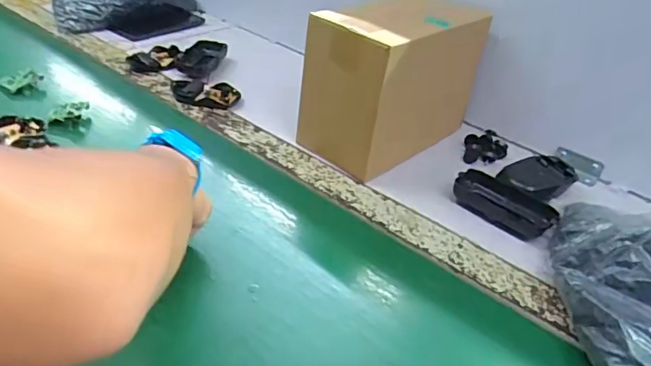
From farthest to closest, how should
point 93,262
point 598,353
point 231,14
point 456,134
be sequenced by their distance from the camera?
point 231,14
point 456,134
point 598,353
point 93,262

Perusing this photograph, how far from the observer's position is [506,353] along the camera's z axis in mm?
407

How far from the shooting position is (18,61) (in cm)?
77.1

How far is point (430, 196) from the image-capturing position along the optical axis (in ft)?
1.920

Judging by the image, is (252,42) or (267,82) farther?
(252,42)

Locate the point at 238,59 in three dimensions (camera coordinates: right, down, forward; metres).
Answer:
(-0.151, -0.215, 0.892)

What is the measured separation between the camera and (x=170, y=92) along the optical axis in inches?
28.51

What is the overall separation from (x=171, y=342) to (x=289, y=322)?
95 mm

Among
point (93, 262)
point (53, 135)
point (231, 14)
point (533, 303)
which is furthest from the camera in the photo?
point (231, 14)

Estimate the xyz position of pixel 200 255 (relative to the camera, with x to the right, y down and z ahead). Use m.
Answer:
(-0.118, 0.068, 0.483)

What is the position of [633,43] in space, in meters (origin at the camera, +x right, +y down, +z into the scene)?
(0.524, -0.239, 0.871)

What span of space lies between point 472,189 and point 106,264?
46.6 centimetres

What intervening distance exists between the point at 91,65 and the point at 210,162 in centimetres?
33.7

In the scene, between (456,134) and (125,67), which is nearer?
(456,134)

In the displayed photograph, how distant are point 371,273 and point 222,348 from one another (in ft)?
0.486

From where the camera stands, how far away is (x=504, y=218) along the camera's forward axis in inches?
21.88

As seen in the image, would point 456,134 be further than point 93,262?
Yes

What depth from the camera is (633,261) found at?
423mm

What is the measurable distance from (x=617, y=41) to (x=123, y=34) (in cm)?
87.6

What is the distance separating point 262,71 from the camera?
2.859 ft

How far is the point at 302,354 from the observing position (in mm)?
397

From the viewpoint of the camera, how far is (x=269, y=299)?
1.464 ft

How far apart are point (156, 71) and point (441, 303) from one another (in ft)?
1.864
